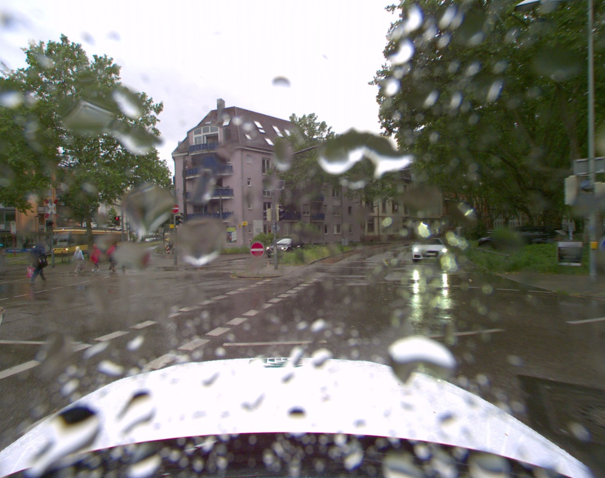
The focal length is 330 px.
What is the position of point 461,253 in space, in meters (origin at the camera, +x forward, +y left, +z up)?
(21.64, -9.90, -0.90)

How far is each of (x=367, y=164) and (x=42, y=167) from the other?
3614 cm

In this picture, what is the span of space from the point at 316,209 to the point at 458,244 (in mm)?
24695

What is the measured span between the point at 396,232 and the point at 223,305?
177 feet

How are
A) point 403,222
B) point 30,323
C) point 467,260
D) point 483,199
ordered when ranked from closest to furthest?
1. point 30,323
2. point 467,260
3. point 483,199
4. point 403,222

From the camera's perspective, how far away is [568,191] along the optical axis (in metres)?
10.6

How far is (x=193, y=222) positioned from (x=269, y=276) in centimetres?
2854

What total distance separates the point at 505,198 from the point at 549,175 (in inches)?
699

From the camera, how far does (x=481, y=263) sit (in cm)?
1573

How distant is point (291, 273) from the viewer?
1327cm

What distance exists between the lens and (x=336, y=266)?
16.5 m

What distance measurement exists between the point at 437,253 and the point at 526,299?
937 centimetres

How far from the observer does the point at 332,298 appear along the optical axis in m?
8.14

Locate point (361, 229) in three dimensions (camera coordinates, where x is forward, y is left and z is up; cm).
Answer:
(5466, -941, 154)

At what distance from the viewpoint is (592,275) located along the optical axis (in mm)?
8712

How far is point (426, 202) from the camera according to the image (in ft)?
233

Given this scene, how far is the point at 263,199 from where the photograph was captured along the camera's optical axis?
1580 inches

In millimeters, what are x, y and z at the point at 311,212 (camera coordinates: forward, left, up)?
(39627, -956, 3163)

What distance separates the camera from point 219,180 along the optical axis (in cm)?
4002

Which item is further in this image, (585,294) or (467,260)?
(467,260)

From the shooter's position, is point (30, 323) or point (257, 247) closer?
point (30, 323)

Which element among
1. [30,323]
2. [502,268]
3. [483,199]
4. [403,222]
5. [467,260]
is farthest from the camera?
[403,222]

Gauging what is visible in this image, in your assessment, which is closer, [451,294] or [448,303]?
[448,303]
